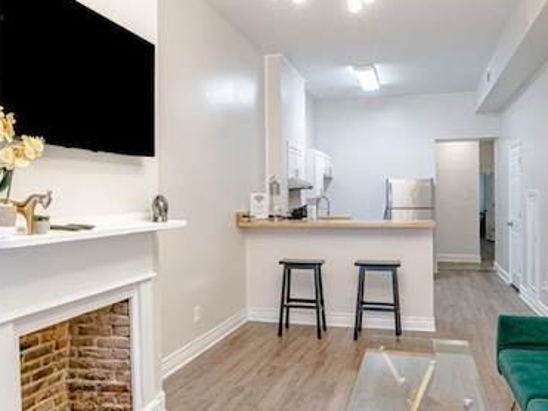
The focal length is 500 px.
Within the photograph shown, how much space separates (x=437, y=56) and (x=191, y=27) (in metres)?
3.53

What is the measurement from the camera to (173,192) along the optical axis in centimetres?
389

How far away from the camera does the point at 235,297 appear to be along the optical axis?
5.19 m

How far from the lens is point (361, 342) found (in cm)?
466

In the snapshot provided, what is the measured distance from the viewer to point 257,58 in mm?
5931

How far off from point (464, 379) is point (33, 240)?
2.20 meters

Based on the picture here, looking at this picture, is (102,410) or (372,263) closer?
(102,410)

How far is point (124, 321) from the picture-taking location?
111 inches

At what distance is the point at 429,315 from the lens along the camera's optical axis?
198 inches

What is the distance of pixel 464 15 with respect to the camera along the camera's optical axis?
4.91 meters

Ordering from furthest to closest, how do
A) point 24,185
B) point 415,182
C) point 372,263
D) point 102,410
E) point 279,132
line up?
1. point 415,182
2. point 279,132
3. point 372,263
4. point 102,410
5. point 24,185

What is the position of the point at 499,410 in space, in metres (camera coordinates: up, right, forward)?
(-1.28, 1.41, 3.17)

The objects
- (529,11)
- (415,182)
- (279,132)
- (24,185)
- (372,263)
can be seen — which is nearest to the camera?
(24,185)

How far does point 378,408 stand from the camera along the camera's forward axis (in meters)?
2.28

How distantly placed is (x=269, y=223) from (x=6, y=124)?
3.63m

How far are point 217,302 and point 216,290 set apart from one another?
0.39 feet

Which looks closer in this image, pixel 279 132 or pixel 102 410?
pixel 102 410

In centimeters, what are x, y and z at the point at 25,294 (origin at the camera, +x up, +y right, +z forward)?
(-37, -102, 203)

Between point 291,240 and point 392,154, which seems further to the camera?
point 392,154

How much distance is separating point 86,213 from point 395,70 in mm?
5614

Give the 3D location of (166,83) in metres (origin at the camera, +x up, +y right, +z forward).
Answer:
(0.92, -0.82, 3.77)

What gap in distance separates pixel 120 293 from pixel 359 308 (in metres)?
2.79

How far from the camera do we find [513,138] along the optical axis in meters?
7.14
